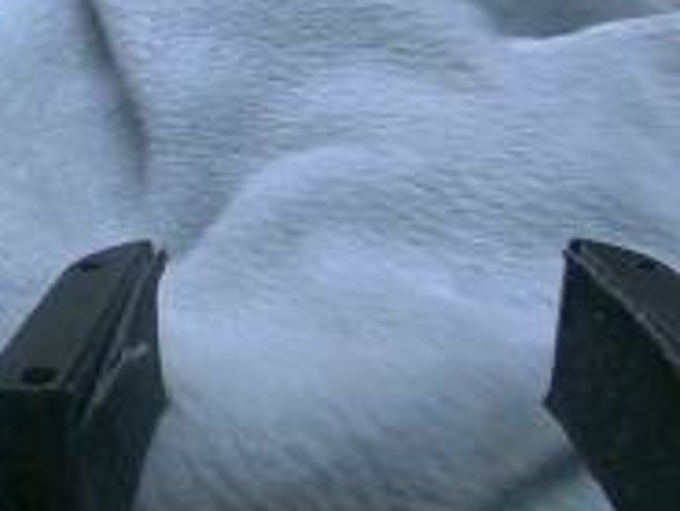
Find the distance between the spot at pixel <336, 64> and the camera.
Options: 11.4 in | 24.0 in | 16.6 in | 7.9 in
7.9 in
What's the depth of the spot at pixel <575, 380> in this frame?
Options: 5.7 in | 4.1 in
4.1 in
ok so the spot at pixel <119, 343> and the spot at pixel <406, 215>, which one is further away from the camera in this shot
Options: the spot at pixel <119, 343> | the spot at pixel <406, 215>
the spot at pixel <406, 215>
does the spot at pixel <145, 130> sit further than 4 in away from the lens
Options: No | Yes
Yes
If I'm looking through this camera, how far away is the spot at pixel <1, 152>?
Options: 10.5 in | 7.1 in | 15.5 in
7.1 in
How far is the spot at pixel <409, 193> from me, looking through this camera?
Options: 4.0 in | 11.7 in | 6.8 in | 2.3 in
6.8 in
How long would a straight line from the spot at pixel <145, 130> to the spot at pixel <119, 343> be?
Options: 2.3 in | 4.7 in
4.7 in
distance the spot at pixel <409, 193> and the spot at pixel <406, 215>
0.2 in.
